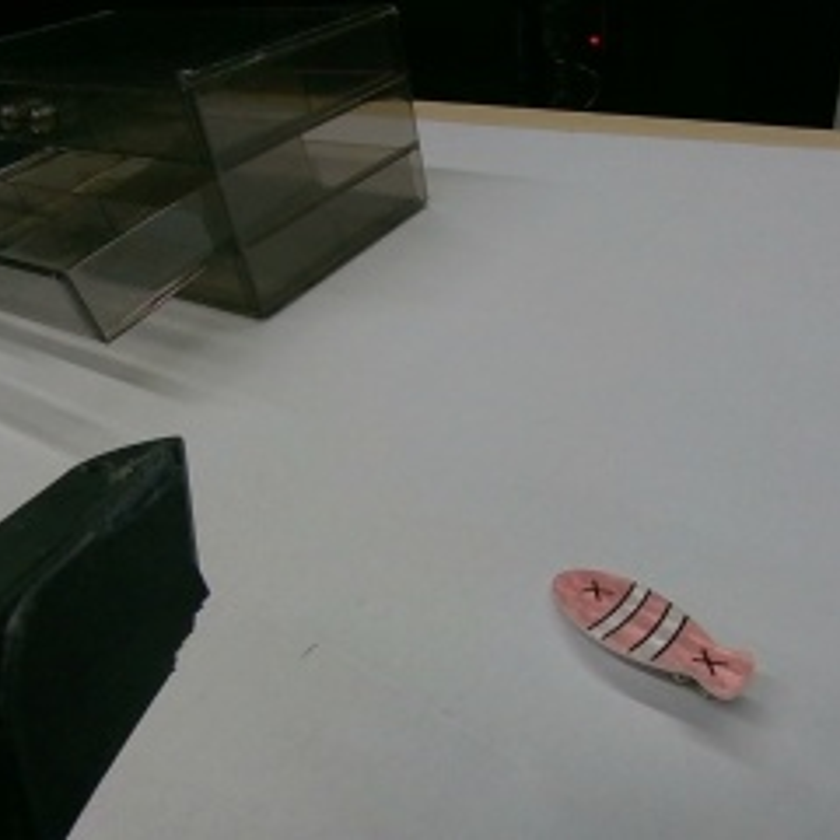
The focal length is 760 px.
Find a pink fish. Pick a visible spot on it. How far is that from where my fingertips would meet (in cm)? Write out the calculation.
Where the fingertips would meet: pixel (535, 464), depth ≈ 11.2 cm
Pink fish: pixel (614, 607), depth ≈ 19.0 cm
Ahead = object depth − fingertip depth = 19.0 − 11.2 = 7.8 cm
Right of the fingertips ≈ 2.6 cm
Down from the fingertips ≈ 4.0 cm
Straight-line distance = √(ahead² + right² + down²) = √(7.8² + 2.6² + 4.0²) = 9.1 cm
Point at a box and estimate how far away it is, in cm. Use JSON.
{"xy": [180, 155], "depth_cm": 30.2}
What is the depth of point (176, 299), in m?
0.370
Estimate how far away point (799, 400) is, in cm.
24.9
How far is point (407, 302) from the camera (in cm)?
33.7
